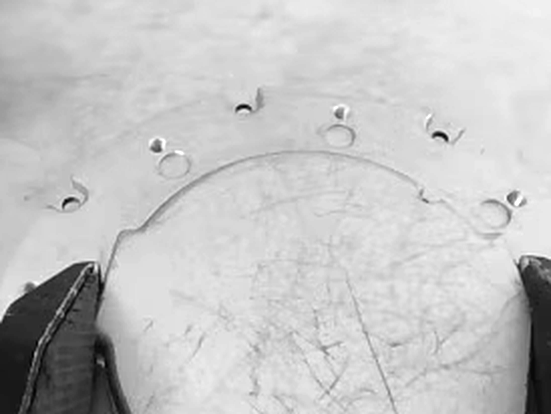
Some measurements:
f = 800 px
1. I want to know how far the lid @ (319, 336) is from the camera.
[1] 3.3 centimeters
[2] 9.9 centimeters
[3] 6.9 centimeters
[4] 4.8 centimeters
[2]
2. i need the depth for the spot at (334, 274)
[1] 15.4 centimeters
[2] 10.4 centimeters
[2]
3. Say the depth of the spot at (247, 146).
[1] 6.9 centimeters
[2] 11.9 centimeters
[2]
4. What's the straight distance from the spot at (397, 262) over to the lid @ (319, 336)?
1.5 centimeters.
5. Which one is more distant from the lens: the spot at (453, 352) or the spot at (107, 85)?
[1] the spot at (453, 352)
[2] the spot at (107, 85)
[2]
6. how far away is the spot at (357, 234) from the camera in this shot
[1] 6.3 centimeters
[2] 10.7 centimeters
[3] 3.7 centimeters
[2]
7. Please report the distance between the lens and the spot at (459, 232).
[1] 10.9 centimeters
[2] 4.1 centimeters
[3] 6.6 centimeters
[1]
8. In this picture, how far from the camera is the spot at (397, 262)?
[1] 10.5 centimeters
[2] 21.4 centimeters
[1]
